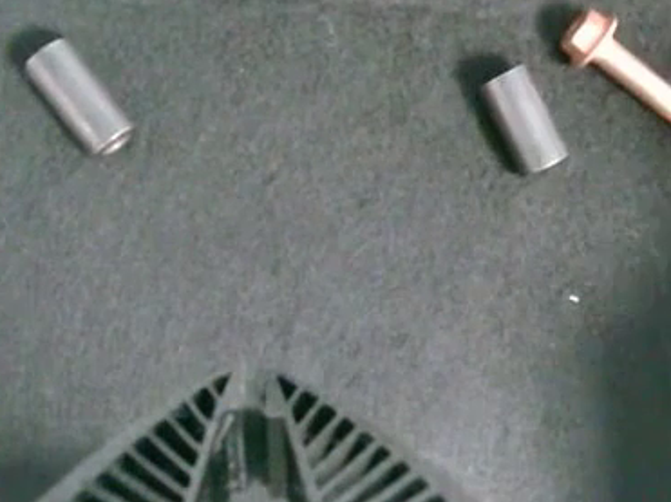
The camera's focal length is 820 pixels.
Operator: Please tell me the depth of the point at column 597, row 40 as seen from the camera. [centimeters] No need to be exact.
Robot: About 27 centimeters.
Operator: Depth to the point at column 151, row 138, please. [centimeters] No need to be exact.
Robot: That's 26 centimeters.
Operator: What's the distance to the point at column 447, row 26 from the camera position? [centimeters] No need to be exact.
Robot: 27 centimeters from the camera.
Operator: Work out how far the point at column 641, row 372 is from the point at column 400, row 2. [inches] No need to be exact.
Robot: 6 inches or so.
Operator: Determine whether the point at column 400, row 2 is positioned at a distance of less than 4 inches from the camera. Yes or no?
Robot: No.
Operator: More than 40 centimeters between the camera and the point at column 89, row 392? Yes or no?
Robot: No.
